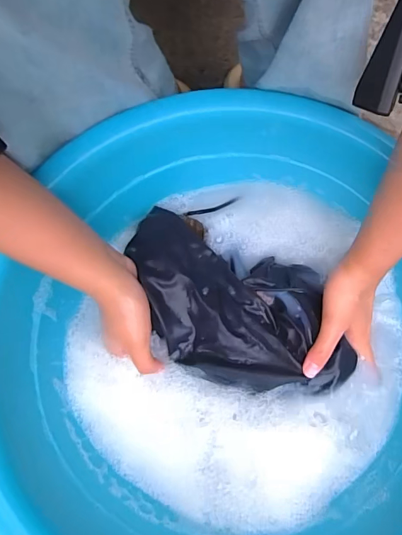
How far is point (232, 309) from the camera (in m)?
0.394
